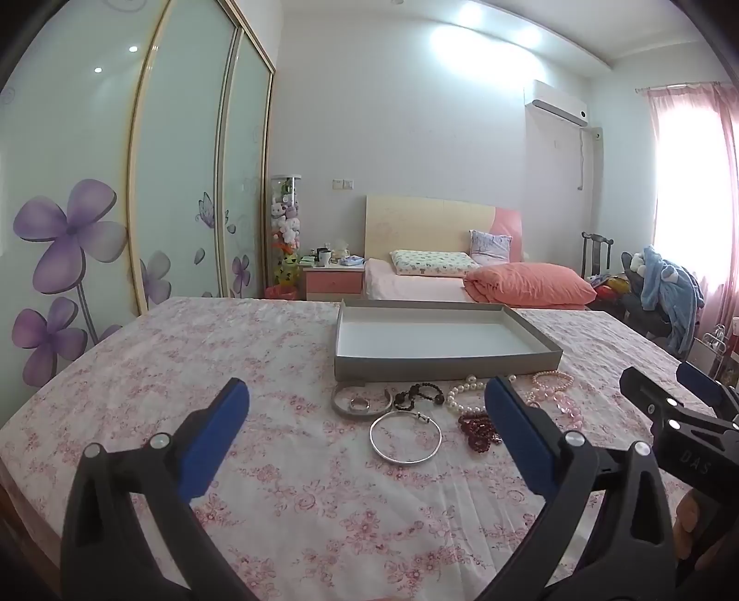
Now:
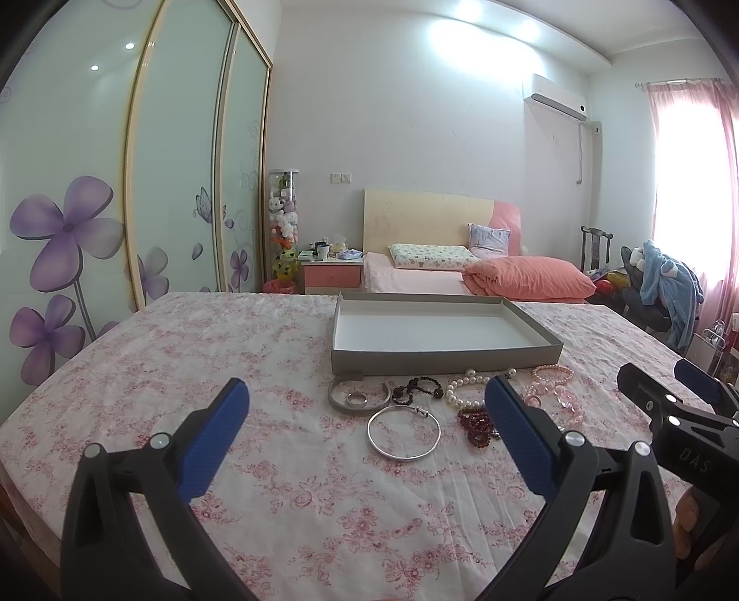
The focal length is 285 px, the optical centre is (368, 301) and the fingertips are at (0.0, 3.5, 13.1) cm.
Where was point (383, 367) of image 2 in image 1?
[385, 373]
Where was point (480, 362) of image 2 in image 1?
[481, 368]
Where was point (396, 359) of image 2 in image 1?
[397, 366]
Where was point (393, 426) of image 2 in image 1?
[395, 432]
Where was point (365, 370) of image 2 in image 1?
[367, 376]
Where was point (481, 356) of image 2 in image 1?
[482, 362]
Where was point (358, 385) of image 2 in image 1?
[360, 391]
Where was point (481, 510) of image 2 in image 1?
[482, 513]
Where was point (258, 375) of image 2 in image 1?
[262, 380]
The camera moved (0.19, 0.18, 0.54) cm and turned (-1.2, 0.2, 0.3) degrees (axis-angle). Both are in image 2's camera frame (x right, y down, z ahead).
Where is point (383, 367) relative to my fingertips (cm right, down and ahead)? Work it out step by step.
Match in image 1: (385, 373)
Lens distortion: small
Corrected for the turn = (385, 373) rotated by (1.2, -0.2, -0.3) degrees = (384, 367)
Parallax in x = 384 − 383 = 1 px, too small to triangulate
Estimated depth ≈ 32.8 cm
Right of the camera = (x − centre x) × depth ÷ focal length = (383 − 368) × 32.8 ÷ 285 = 1.7 cm
Down from the camera = (y − centre y) × depth ÷ focal length = (367 − 301) × 32.8 ÷ 285 = 7.6 cm
From the fingertips = (right, down, depth) − fingertips = (1.7, 7.6, 32.8) − (0.0, 3.5, 13.1) = (1.7, 4.1, 19.7) cm
Would the fingertips close on that exact spot? no
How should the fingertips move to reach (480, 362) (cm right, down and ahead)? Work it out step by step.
Match in image 1: (481, 368)
Lens distortion: small
Corrected for the turn = (481, 368) rotated by (1.2, -0.2, -0.3) degrees = (480, 361)
Parallax in y = 361 − 362 = -1 px, too small to triangulate
Estimated depth ≈ 33.3 cm
Right of the camera ≈ 14.1 cm
Down from the camera ≈ 7.6 cm
From the fingertips = (right, down, depth) − fingertips = (14.1, 7.6, 33.3) − (0.0, 3.5, 13.1) = (14.1, 4.1, 20.2) cm
Would the fingertips close on that exact spot? no
